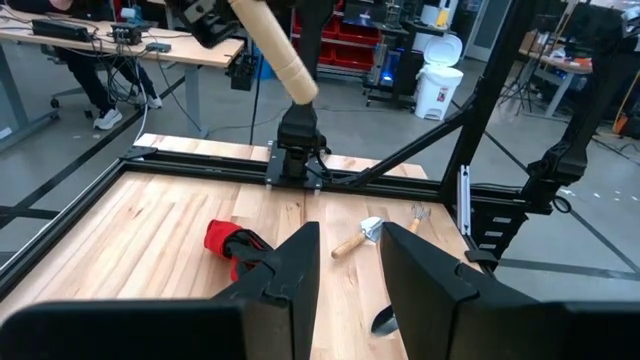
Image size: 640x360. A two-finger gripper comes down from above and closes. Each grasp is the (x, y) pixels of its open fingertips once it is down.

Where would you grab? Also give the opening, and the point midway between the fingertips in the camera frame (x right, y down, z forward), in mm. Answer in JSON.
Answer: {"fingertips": [[350, 233], [366, 250]], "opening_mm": 49, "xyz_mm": [66, 110, 608]}

